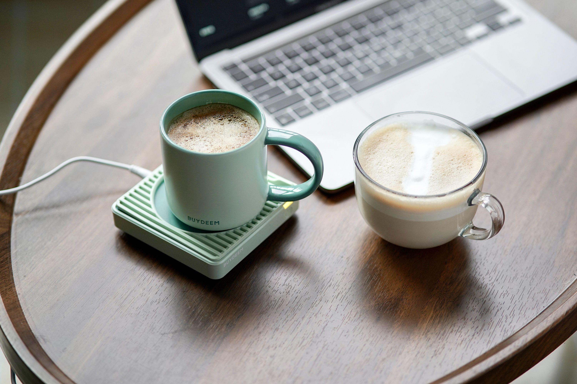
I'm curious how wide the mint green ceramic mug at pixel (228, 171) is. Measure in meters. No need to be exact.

0.12 meters

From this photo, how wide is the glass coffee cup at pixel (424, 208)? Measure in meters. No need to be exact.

0.12 meters

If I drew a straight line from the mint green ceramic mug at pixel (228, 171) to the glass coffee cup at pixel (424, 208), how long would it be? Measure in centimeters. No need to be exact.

15 centimeters

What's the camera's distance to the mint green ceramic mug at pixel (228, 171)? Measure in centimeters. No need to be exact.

59 centimeters

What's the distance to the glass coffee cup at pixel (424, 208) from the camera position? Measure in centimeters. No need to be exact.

60 centimeters

